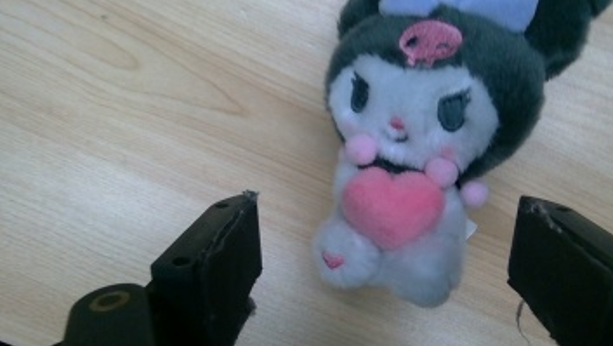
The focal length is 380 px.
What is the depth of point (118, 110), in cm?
16.0
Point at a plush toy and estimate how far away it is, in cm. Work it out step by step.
Pixel: (412, 153)
Endpoints: (330, 64), (506, 159)
Span in pixels = sqrt((506 - 330)^2 + (159 - 64)^2) = 200 px
True span: about 6.5 cm
Distance from the camera = focal length * true span / span in pixels = 380 * 6.5 / 200 = 12.3 cm
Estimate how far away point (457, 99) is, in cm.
10.9
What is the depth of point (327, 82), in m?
0.130
